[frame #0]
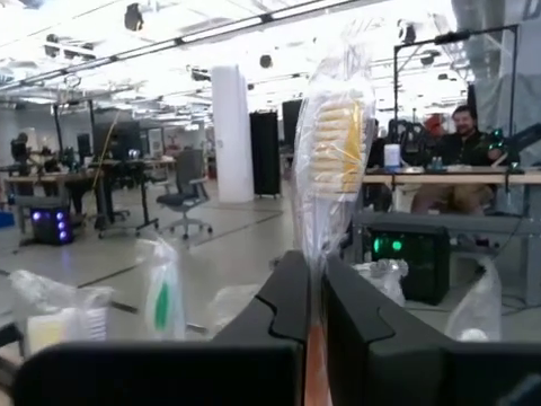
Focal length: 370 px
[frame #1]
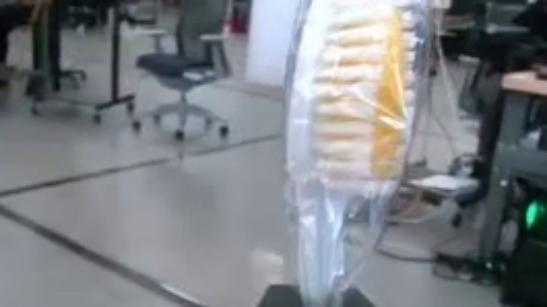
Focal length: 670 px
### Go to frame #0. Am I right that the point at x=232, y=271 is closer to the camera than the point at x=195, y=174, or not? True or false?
true

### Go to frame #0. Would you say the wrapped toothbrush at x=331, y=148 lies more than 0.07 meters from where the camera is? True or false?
true

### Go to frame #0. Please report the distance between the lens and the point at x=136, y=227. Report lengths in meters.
4.73 meters

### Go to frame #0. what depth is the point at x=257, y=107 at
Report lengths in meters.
5.99 meters

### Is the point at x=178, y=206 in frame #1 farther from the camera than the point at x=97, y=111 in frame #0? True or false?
false

